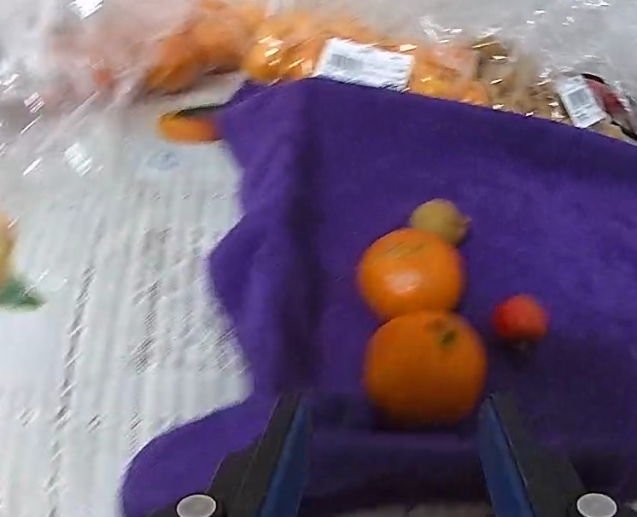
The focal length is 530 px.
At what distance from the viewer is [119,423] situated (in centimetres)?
17.4

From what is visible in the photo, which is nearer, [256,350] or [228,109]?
[256,350]

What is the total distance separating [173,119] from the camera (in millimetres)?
292

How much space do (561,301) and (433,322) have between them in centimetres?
9.8

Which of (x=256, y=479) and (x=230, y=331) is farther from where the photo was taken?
(x=230, y=331)

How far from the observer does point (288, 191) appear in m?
0.213

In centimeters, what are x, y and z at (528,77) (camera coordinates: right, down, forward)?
(14.0, -12.7, 32.5)

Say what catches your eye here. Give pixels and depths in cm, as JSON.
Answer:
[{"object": "purple towel", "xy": [575, 229], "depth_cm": 27.3}, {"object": "small yellow-green fruit", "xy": [439, 217], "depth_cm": 23.3}]

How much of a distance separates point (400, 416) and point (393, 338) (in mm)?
27

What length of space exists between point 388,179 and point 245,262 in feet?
0.358

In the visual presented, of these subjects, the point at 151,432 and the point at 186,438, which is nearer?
the point at 186,438

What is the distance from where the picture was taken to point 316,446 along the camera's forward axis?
0.142m

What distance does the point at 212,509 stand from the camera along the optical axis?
0.077 metres

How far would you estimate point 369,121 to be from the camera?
0.277 m

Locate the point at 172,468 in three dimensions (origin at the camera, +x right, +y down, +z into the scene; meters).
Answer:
(-0.044, 0.060, 0.140)

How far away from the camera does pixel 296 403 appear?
0.110 m

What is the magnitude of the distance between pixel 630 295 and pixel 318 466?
19.8cm

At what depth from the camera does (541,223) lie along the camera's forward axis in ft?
0.893
